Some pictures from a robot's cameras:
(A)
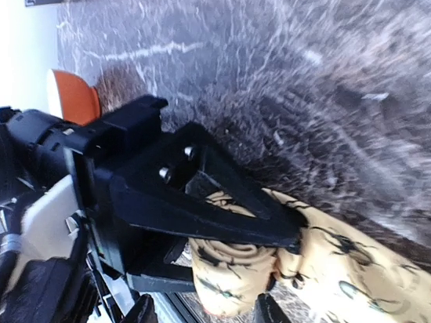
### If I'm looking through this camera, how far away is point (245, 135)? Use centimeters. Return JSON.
{"result_cm": 13.8}

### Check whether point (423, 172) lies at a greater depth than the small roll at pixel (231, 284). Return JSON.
{"result": false}

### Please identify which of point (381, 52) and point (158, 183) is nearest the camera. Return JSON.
{"result": "point (381, 52)"}

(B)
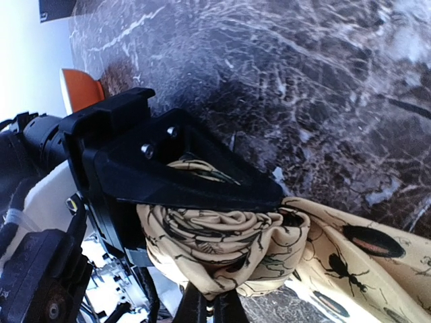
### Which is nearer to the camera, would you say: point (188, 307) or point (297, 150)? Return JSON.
{"result": "point (188, 307)"}

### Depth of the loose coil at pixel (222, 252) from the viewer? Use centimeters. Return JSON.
{"result_cm": 8.3}

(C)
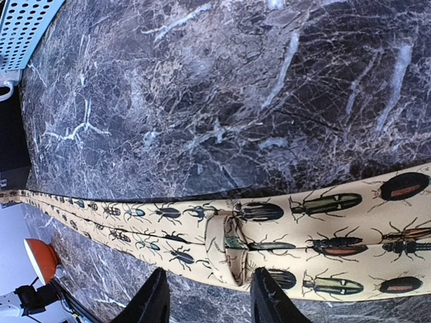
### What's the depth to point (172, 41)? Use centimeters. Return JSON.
{"result_cm": 13.3}

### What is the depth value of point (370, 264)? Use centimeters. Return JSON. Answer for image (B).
{"result_cm": 6.8}

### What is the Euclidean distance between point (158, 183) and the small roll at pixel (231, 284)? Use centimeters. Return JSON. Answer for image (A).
{"result_cm": 5.3}

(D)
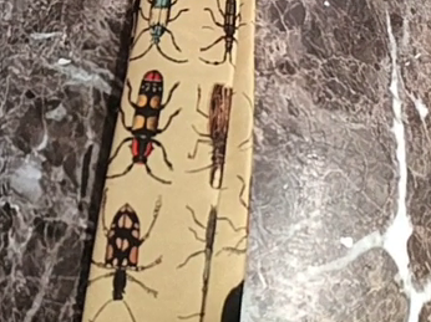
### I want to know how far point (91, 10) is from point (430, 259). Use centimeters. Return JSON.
{"result_cm": 16.1}

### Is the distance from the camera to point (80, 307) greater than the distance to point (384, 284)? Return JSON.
{"result": false}

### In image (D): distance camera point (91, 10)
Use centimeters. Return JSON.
{"result_cm": 14.5}

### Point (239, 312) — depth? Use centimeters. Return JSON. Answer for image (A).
{"result_cm": 11.2}

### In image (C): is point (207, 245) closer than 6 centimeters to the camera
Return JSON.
{"result": false}

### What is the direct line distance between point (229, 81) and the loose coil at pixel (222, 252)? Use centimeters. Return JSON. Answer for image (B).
{"result_cm": 7.8}

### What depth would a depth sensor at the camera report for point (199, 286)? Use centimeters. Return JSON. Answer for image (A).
{"result_cm": 11.4}

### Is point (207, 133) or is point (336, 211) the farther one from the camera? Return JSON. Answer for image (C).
{"result": "point (207, 133)"}

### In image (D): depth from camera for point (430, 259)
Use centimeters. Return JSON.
{"result_cm": 15.3}

